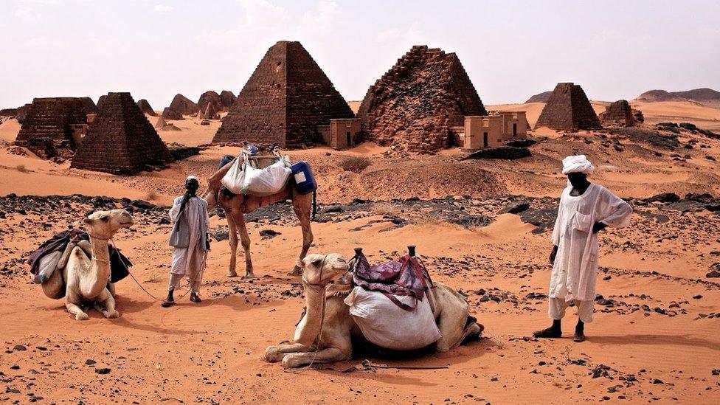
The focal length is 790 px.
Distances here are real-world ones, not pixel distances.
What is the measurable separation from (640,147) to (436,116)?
34.7 ft

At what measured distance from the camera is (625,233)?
14180mm

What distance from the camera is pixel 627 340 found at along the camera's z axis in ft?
25.5

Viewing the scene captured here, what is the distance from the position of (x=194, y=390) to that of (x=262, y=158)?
5138 millimetres

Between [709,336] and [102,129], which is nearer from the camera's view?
[709,336]

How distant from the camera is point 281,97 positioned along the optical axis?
122 feet

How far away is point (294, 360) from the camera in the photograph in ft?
22.8

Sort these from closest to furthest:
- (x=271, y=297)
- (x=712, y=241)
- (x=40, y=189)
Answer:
(x=271, y=297), (x=712, y=241), (x=40, y=189)

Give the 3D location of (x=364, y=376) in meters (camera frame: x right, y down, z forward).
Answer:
(0.04, 1.50, 6.83)

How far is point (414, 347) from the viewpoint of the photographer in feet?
23.5

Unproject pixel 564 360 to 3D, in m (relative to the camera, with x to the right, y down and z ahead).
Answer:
(1.84, 1.42, 7.12)

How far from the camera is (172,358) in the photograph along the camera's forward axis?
7.56m

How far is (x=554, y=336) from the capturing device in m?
7.93

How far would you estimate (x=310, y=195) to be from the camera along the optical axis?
39.0 feet

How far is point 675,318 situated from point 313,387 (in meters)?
4.34

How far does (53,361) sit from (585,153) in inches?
1215

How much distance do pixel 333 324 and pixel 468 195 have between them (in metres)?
15.9

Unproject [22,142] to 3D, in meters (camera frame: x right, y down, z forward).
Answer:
(-14.86, -2.63, 34.84)

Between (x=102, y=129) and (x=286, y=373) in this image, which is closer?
(x=286, y=373)

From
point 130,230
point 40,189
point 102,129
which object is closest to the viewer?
point 130,230

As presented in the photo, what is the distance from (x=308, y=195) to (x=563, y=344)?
5.13m

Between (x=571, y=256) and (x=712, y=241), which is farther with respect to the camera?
(x=712, y=241)

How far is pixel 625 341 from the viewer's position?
25.3 feet
